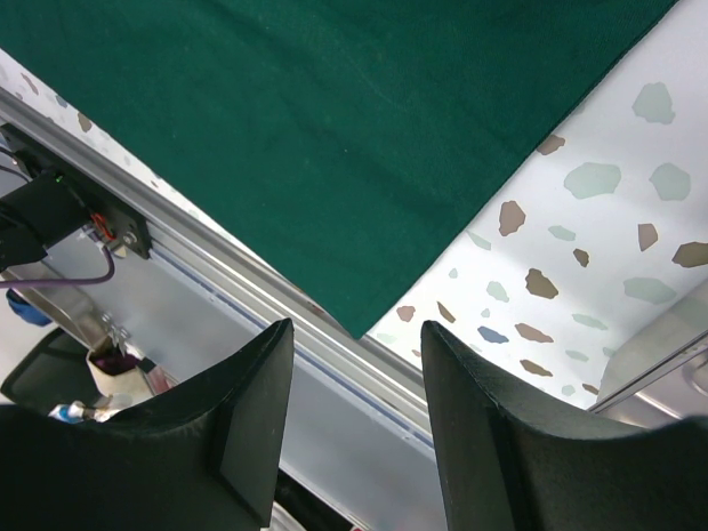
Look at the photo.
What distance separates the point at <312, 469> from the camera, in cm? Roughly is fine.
About 71 centimeters
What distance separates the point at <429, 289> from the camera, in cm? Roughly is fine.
About 27 centimeters
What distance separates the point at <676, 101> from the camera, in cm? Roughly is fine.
About 14 centimeters
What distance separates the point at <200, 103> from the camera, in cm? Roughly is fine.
About 27 centimeters
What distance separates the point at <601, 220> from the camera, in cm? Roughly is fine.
About 18 centimeters
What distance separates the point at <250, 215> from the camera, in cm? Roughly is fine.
About 32 centimeters
